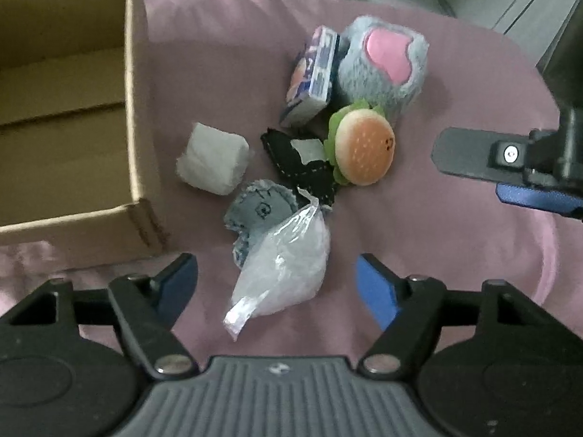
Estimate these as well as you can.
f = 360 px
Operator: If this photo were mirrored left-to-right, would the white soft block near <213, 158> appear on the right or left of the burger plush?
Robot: Right.
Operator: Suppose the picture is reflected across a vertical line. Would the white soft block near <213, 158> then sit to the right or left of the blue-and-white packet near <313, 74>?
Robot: Right.
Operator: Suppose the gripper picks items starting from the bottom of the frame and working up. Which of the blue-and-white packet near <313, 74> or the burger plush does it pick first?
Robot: The burger plush.
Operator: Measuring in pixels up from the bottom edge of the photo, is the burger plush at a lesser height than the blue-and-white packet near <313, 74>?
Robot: Yes.
